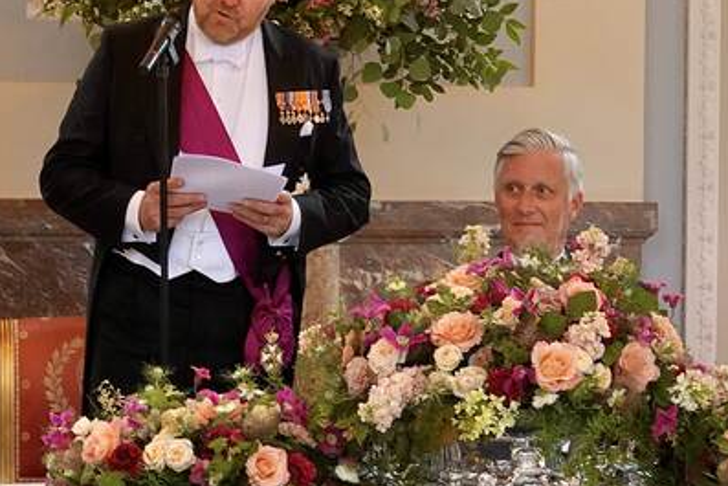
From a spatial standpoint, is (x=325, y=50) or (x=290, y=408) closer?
(x=290, y=408)

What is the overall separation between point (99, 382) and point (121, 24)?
0.74 metres

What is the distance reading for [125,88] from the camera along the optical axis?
22.8 ft

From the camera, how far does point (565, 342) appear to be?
4262 millimetres

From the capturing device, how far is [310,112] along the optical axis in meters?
6.96

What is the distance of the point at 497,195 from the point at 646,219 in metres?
2.03

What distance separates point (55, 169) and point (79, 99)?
0.64 feet

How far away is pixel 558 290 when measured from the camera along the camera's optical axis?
14.4 feet

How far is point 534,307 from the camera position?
434cm

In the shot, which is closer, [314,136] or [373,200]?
[314,136]

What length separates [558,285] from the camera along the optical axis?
4.44 meters

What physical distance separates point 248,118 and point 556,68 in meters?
2.83

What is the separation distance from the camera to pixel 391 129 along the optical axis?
955 cm

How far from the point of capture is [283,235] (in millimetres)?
6761

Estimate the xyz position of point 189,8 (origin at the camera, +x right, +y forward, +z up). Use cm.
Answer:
(-34, 675, 45)

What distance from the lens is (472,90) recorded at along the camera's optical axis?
9.55 meters

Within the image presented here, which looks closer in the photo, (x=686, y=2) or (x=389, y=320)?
(x=389, y=320)

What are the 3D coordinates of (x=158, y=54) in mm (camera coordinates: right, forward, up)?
(-303, 5140, 278)

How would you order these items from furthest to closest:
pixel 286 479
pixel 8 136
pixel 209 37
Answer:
pixel 8 136
pixel 209 37
pixel 286 479

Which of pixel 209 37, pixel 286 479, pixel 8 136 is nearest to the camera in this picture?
pixel 286 479

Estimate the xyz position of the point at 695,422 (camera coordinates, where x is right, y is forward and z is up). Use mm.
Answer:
(426, 4498, -231)

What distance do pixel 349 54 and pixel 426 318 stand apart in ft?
13.2

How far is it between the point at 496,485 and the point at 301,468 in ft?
0.79
